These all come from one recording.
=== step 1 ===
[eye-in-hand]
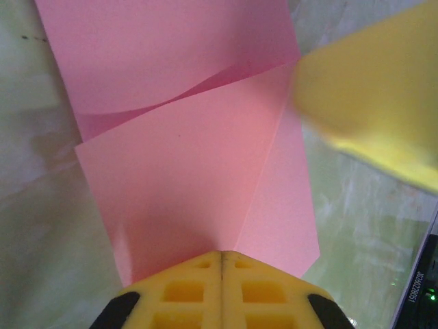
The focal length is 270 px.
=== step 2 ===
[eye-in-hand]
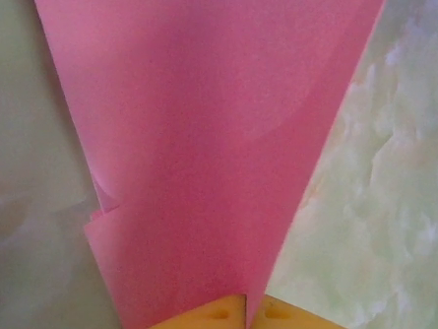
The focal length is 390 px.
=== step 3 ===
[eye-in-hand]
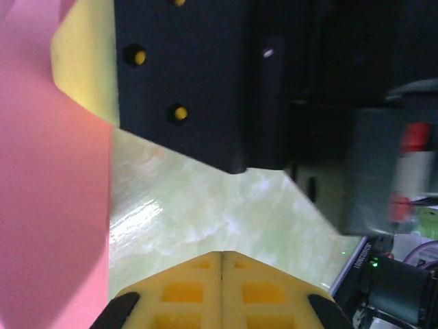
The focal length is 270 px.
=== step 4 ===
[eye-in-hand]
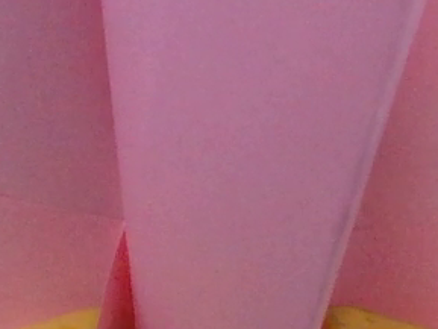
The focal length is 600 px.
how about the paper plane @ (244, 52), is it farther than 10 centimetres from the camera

no

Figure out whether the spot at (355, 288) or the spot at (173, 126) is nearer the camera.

the spot at (173, 126)

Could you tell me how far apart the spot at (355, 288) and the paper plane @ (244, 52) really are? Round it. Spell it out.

four centimetres

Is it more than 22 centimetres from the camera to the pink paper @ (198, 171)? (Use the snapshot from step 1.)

no

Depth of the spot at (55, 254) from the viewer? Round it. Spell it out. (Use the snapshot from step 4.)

nine centimetres

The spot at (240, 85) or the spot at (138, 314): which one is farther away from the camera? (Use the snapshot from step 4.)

the spot at (138, 314)

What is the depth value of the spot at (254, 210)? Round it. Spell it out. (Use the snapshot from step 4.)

seven centimetres

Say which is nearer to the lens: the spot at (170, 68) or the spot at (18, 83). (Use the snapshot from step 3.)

the spot at (170, 68)

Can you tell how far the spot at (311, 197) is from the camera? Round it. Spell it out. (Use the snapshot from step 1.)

fourteen centimetres

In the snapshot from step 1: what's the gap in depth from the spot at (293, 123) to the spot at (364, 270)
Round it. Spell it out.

seven centimetres

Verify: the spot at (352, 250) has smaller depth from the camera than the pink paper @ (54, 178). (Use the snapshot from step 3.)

no

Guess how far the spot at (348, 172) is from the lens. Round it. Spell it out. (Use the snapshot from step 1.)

seventeen centimetres

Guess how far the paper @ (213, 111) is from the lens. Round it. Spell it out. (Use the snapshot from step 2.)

nine centimetres

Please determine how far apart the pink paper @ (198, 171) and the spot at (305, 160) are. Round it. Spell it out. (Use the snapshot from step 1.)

seven centimetres

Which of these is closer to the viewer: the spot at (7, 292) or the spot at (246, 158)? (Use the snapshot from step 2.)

the spot at (7, 292)

